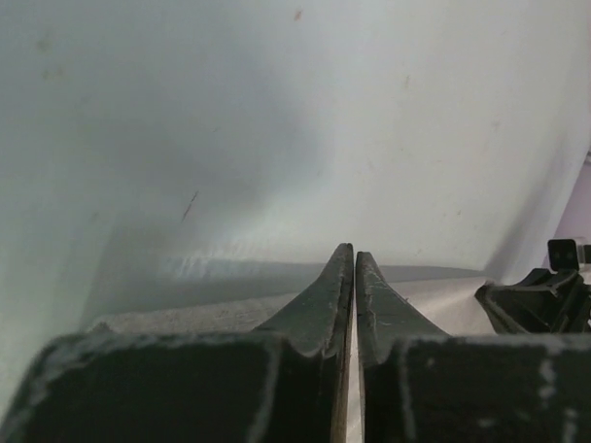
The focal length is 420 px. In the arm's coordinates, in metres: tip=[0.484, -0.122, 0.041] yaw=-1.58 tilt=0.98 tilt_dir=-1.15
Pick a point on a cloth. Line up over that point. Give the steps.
Cloth: pixel (187, 315)
Spot straight below the gripper: (298, 236)
Offset right in the picture ~ -0.051 m
Offset up in the picture ~ 0.000 m
Picture right, in the arm's axes = (cos(yaw), sin(yaw)) = (cos(-1.58), sin(-1.58)) = (-0.009, -1.000)
Picture up, in the arm's axes = (-sin(yaw), cos(yaw)) = (1.000, -0.009)
Move = offset right * picture right + offset up * picture up = -0.051 * (-0.009, -1.000) + 0.000 * (1.000, -0.009) = (0.000, 0.051) m
Goal = tip + move = (0.484, -0.122) + (0.000, 0.051) = (0.484, -0.071) m
Length of the move = sqrt(0.000**2 + 0.051**2) = 0.051 m
Lined up before moving (within 0.02 m)? 0.051 >= 0.02, so no
